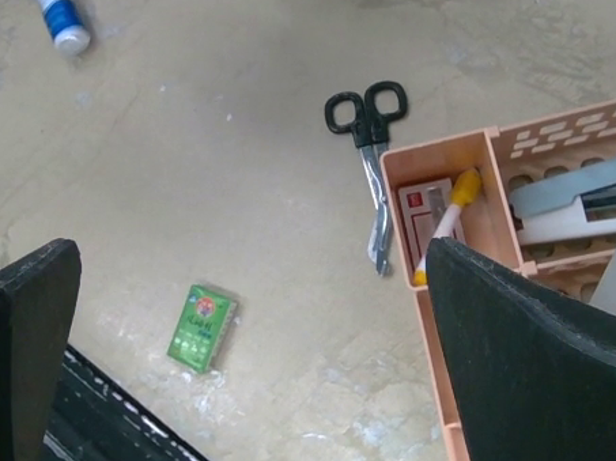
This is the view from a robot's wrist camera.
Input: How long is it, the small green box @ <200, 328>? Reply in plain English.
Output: My estimate is 6.0 cm.
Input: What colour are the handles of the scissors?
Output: Black.
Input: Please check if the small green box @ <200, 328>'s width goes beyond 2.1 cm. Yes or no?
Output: yes
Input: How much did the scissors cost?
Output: Can't tell from the photo.
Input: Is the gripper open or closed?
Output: The gripper is open.
